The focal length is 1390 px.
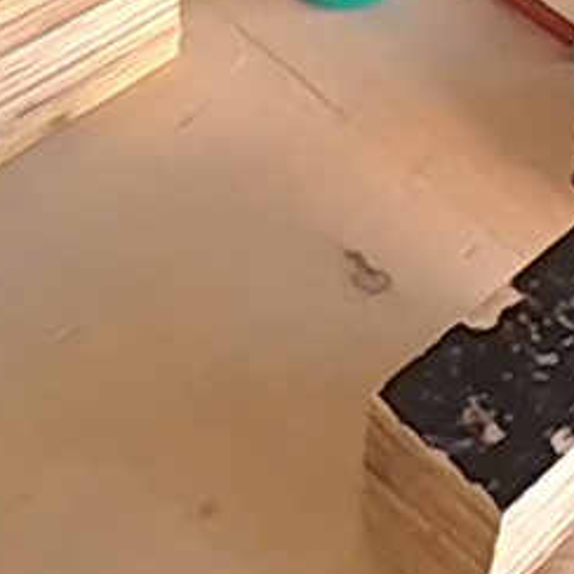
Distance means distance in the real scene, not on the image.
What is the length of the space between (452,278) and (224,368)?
4.16 inches

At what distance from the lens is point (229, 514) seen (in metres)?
0.534

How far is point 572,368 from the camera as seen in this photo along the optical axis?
46.4 cm

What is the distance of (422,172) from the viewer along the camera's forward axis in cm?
63.5

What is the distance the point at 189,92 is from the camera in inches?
26.41

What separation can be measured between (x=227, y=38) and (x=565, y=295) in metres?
0.273

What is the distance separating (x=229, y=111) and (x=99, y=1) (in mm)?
85

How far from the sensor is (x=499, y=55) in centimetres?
67.6

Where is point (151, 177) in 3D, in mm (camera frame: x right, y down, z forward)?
(-61, -50, 639)

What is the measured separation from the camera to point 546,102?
65.5 centimetres

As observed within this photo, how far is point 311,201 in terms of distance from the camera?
0.630 metres

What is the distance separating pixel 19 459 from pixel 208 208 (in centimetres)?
14.5

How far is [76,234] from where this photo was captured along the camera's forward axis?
24.27 inches

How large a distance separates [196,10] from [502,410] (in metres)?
0.323

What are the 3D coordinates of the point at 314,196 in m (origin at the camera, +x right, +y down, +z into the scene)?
(0.012, -0.041, 0.631)

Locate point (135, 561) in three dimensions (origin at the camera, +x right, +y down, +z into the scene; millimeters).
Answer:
(-54, 98, 522)

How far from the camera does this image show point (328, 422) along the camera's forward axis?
55.5 cm
